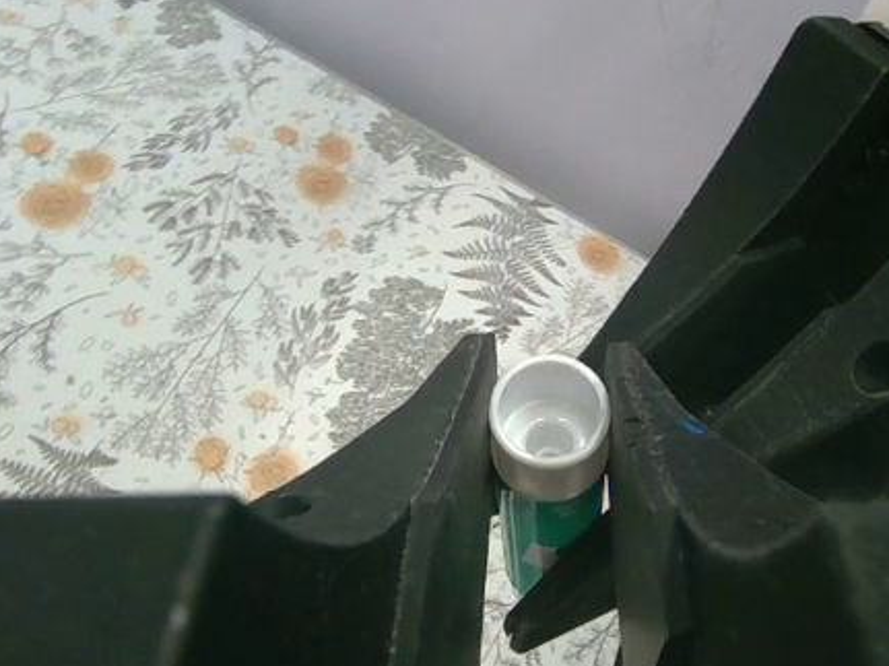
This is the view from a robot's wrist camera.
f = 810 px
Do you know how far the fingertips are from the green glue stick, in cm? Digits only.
2.3
